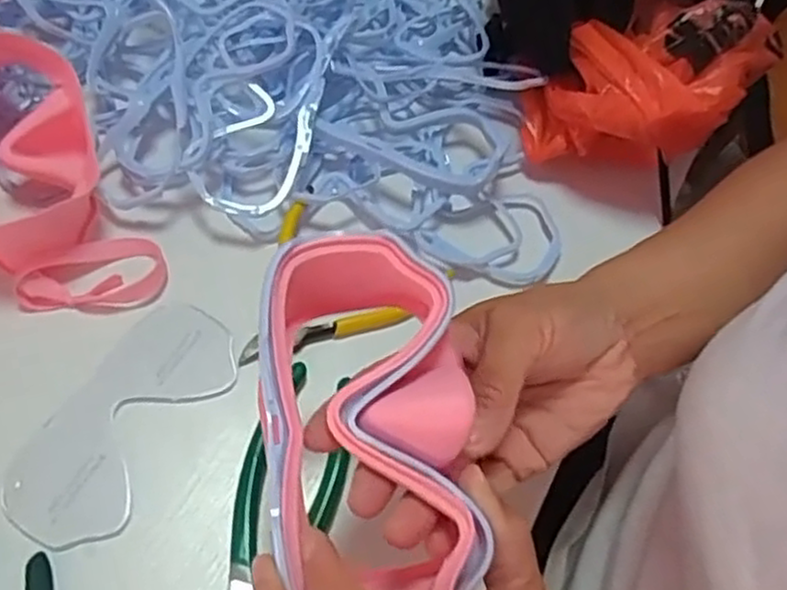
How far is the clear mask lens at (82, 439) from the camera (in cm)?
38.6
